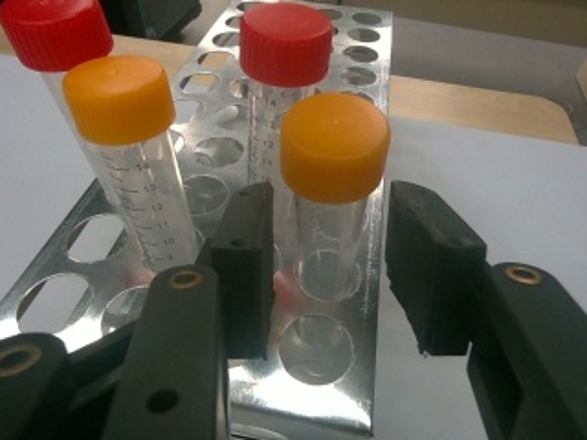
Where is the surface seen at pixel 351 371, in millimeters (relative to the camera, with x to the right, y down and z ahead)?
(14, 38, 99)

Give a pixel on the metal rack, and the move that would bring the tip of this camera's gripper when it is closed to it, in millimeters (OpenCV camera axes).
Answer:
[318, 367], offset (-5, 30, -13)

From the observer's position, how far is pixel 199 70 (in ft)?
0.633

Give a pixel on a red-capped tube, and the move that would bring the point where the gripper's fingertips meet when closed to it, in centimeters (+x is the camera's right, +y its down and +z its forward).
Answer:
[281, 63], offset (-1.4, -4.0, -2.6)

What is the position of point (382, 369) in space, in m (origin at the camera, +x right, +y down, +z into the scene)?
(0.039, 0.065, 0.173)

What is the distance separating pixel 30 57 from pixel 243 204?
0.190 ft

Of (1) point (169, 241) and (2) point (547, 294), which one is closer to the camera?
(2) point (547, 294)

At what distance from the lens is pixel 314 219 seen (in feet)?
0.252

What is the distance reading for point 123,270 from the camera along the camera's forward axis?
11.7 cm

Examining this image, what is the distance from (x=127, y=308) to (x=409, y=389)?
0.408 feet

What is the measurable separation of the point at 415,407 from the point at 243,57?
0.488 ft

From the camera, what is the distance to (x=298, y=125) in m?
0.070

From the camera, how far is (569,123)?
34.0 cm

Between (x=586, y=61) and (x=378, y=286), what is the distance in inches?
86.96

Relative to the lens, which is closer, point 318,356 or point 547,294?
point 547,294

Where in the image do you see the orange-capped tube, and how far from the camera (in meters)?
(331, 195), 0.073 meters

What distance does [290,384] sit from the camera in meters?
0.096

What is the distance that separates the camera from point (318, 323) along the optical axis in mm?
106

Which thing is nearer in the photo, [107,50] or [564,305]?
[564,305]

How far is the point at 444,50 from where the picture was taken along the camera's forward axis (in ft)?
6.289
